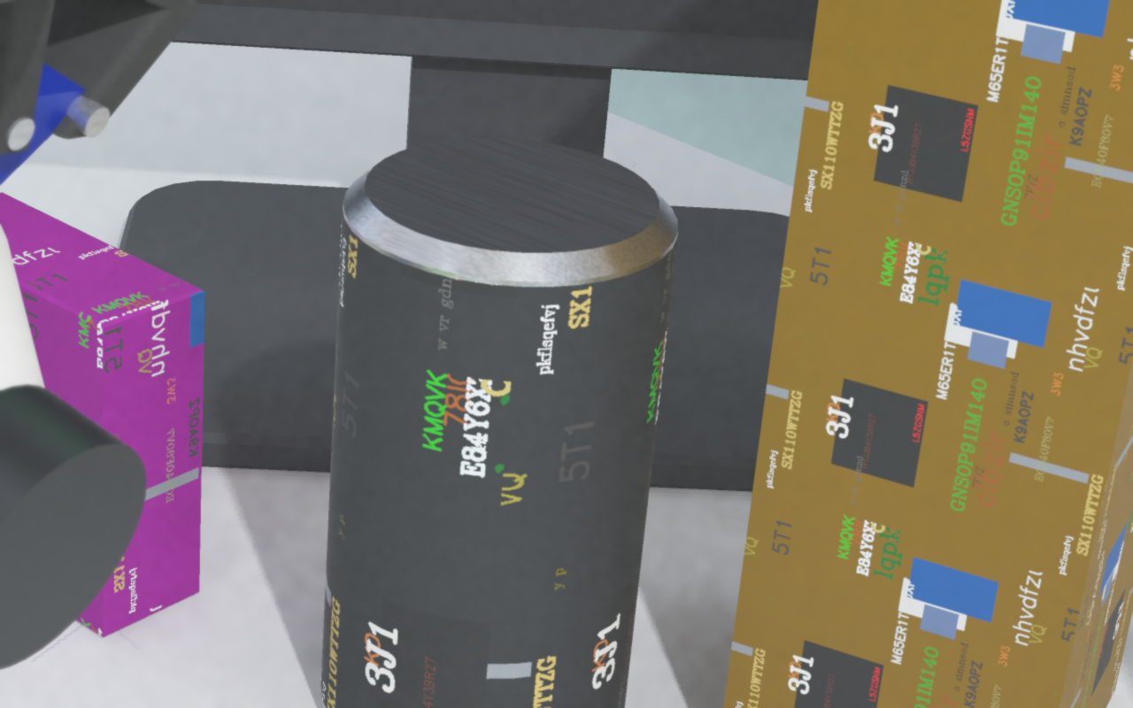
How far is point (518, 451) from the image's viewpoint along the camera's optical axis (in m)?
0.456

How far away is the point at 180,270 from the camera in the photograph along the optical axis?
68.8 centimetres

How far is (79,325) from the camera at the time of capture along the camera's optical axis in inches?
19.84

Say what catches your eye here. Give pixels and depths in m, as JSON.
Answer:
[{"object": "can", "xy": [492, 427], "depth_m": 0.453}]

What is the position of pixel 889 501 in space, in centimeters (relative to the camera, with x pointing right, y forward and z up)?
(6.3, 46.4, -2.9)

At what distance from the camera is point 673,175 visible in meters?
0.813

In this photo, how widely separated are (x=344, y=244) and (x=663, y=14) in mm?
205

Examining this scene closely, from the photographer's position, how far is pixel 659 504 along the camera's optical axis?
60.9cm

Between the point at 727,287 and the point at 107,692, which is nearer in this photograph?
the point at 107,692

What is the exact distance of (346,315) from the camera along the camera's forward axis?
46.5cm

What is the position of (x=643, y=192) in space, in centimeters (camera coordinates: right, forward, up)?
(1.5, 47.3, 3.2)

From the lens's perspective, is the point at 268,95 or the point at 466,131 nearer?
the point at 466,131

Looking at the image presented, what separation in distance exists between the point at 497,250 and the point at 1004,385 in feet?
0.320

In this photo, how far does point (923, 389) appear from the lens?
452 mm

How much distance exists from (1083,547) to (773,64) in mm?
235

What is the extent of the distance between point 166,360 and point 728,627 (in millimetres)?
146

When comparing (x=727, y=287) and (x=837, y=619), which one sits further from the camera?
(x=727, y=287)

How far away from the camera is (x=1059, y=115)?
42.0cm
